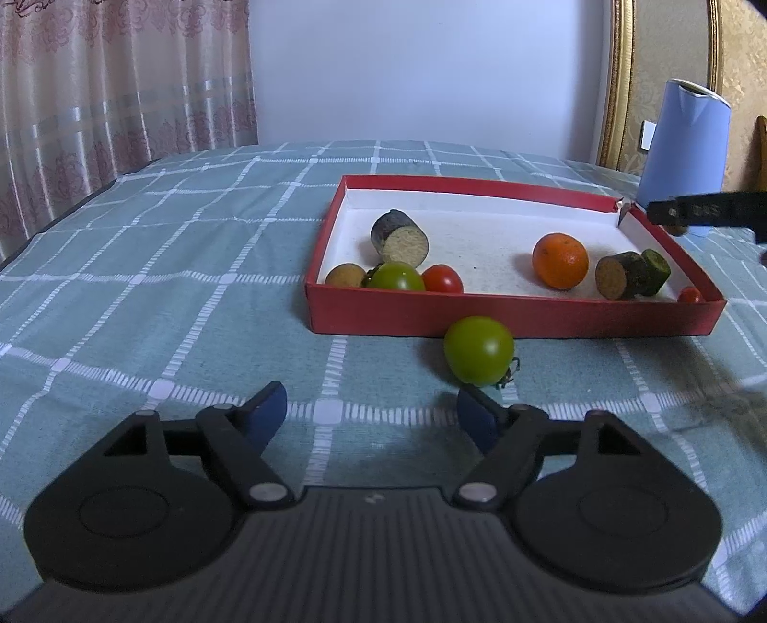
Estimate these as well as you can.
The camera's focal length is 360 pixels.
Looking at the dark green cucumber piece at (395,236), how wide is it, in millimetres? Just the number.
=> 43
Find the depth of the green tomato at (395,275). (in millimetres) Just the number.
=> 190
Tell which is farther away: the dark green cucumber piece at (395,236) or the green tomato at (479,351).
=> dark green cucumber piece
